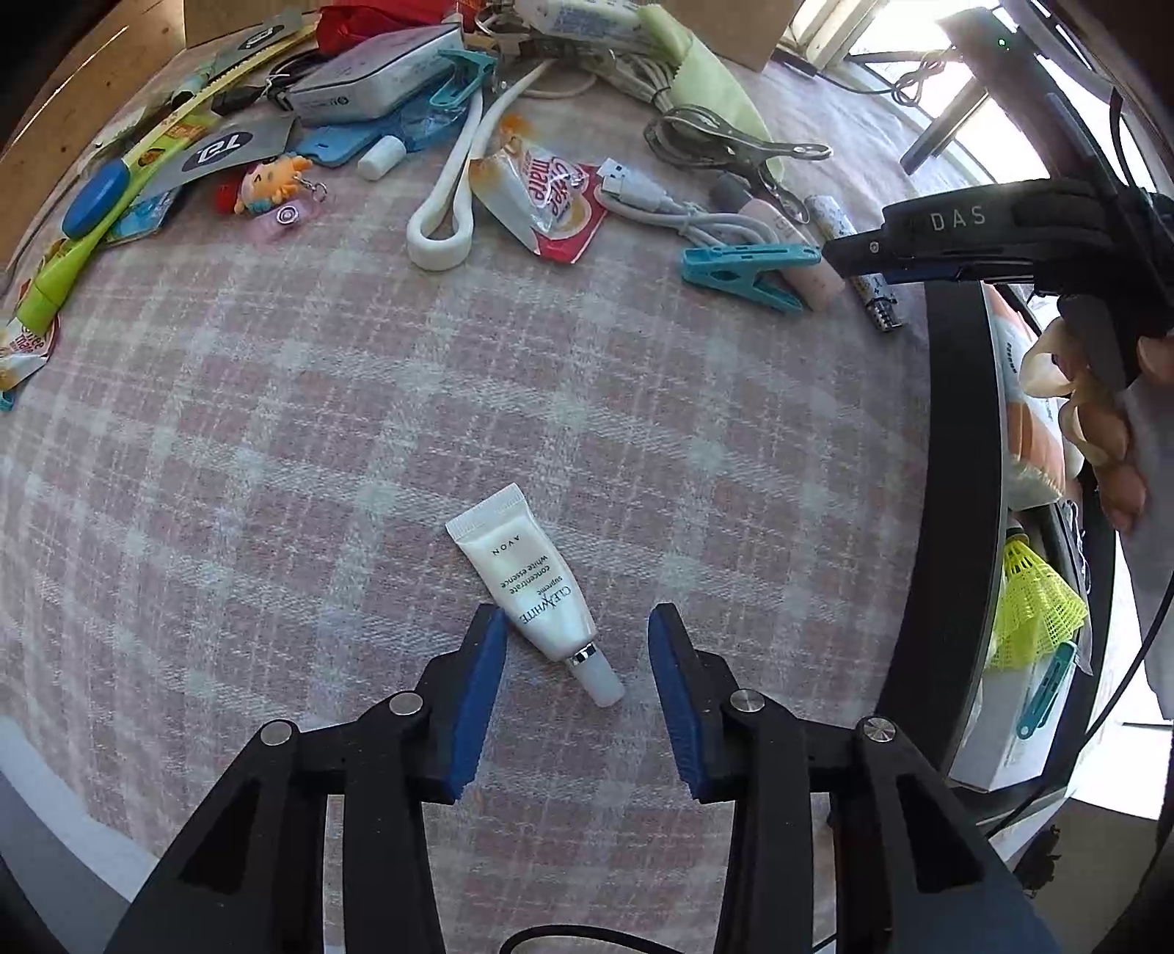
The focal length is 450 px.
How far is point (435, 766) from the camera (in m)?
0.063
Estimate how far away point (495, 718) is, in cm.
12.2
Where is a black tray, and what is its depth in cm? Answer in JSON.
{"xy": [954, 470], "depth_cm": 15.3}
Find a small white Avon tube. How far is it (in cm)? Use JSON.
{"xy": [531, 583], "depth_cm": 12.2}
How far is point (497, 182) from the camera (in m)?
0.125
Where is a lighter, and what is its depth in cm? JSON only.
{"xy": [877, 296], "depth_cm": 16.7}
